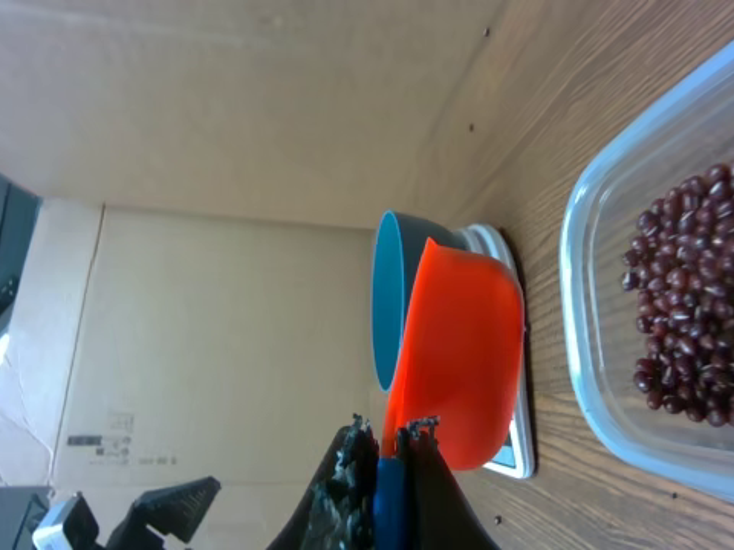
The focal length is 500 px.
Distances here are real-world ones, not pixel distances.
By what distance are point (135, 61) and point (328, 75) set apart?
232 millimetres

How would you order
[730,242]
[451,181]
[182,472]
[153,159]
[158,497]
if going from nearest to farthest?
[730,242]
[158,497]
[451,181]
[153,159]
[182,472]

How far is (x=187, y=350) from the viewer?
1179mm

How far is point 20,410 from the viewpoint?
1.113 meters

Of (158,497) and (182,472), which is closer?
(158,497)

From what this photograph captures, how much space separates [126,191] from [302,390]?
585 mm

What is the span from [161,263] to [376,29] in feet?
2.836

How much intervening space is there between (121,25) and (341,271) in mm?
785

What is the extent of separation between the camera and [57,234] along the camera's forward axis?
1.182m

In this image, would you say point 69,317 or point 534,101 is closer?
point 534,101

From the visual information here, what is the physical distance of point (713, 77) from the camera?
0.439ft

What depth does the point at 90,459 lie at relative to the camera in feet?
3.664

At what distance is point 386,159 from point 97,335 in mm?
787

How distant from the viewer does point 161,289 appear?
3.907 feet

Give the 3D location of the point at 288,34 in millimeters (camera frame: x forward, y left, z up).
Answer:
(548, 86, 264)

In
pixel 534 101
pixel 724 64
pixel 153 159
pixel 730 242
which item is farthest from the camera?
pixel 153 159

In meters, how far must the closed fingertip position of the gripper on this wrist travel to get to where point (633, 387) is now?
0.135

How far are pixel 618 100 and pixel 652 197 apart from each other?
0.134 m

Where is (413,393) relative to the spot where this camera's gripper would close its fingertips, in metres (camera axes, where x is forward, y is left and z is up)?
(0.021, -0.005, 0.007)

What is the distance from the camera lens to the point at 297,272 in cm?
124.1

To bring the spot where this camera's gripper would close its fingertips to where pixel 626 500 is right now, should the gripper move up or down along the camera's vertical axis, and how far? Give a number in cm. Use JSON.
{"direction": "down", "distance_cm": 9.2}

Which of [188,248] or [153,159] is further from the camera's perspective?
[188,248]

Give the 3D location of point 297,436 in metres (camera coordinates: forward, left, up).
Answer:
(1.186, 0.162, -0.381)

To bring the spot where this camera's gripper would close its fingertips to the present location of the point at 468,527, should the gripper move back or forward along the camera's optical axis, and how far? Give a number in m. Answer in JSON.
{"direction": "back", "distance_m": 0.036}

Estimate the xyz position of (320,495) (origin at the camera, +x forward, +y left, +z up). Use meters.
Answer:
(0.066, 0.006, -0.029)

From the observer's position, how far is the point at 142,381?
1157 mm

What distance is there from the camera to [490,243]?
42.4 cm
